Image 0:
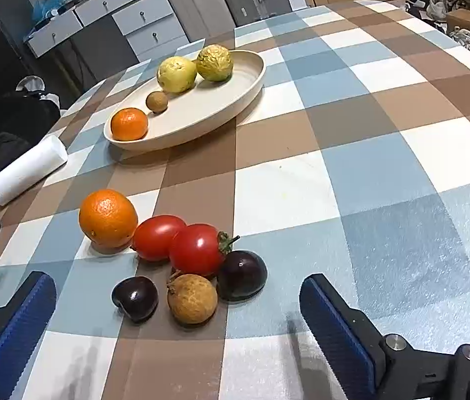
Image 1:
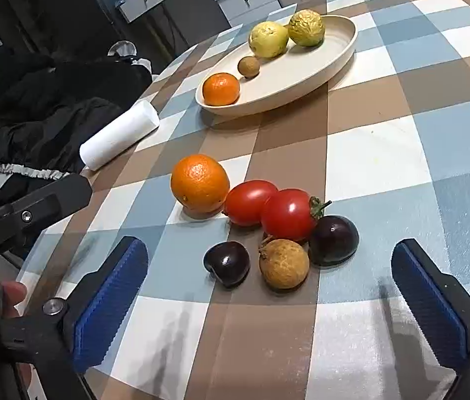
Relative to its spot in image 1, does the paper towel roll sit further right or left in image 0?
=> left
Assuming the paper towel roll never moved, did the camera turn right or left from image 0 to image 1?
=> left
